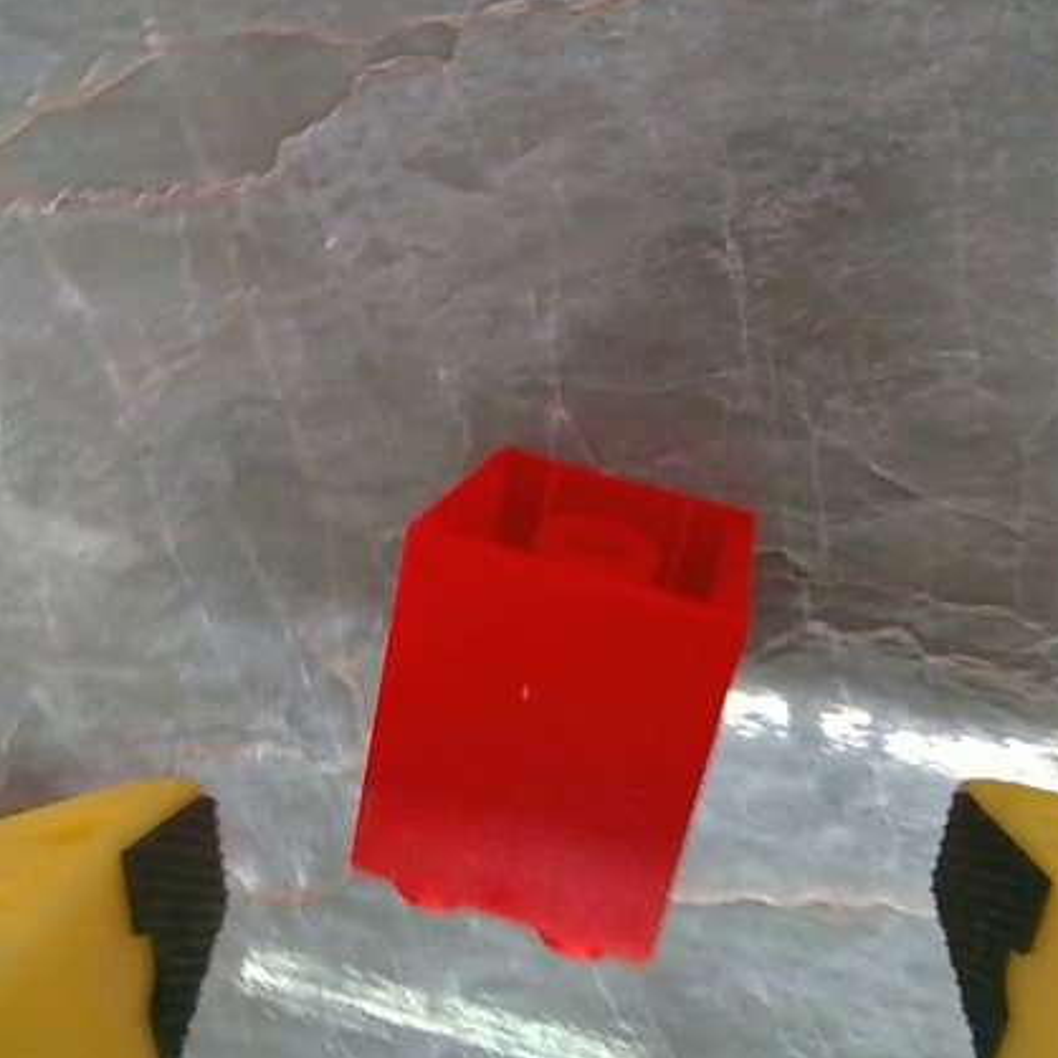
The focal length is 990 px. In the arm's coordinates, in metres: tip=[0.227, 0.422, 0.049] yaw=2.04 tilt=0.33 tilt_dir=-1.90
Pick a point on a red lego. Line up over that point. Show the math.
Red lego: at (573, 601)
Going straight down, the gripper lands at: (578, 824)
Error right in the picture ≈ 0.000 m
Error up in the picture ≈ 0.022 m
Picture right, in the arm's axes = (cos(yaw), sin(yaw)) = (cos(2.04), sin(2.04)) = (-0.452, 0.892)
Picture up, in the arm's axes = (-sin(yaw), cos(yaw)) = (-0.892, -0.452)
Move = error right · picture right + error up · picture up = 0.000 · (-0.452, 0.892) + 0.022 · (-0.892, -0.452) = (-0.020, -0.010) m
Target = tip + move = (0.227, 0.422) + (-0.020, -0.010) = (0.207, 0.412) m
Length of the move = √((-0.020)² + (-0.010)²) = 0.022 m
Lined up before moving (within 0.02 m)? 0.022 ≥ 0.02, so no
